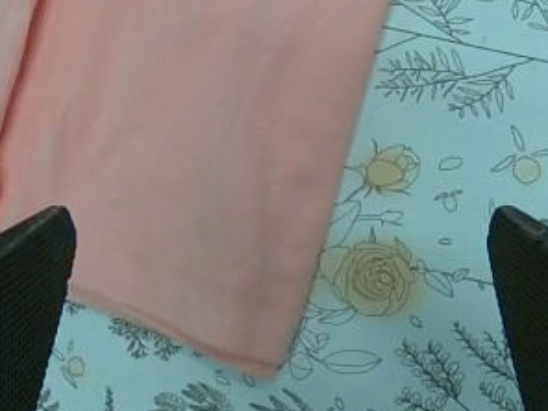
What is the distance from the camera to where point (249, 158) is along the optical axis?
0.907 ft

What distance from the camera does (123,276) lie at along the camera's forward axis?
288mm

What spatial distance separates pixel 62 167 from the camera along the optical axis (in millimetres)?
298

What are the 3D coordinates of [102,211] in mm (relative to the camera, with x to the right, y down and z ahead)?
(-68, 2, 292)

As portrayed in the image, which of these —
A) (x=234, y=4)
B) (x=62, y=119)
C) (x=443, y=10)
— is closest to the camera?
(x=443, y=10)

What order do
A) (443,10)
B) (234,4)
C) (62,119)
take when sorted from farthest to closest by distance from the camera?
1. (62,119)
2. (234,4)
3. (443,10)

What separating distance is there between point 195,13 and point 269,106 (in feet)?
0.161

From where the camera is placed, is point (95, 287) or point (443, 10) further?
point (95, 287)

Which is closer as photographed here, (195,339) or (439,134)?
(439,134)

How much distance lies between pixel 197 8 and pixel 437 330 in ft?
0.497

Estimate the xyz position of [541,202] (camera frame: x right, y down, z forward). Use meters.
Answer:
(0.091, -0.001, 0.247)

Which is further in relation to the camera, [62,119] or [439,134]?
[62,119]

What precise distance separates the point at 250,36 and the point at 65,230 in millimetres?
151

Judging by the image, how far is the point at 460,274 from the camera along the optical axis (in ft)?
0.835

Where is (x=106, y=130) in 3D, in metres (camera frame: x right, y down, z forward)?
(-0.068, -0.030, 0.293)

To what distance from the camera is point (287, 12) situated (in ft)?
0.894

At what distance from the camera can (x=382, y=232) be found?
0.262 metres

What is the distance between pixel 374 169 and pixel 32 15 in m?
0.160

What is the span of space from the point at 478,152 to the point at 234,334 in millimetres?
111

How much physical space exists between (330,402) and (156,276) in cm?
8.0

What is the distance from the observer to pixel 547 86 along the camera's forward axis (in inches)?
9.69

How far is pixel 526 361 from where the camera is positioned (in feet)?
0.419

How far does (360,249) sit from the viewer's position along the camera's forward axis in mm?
264
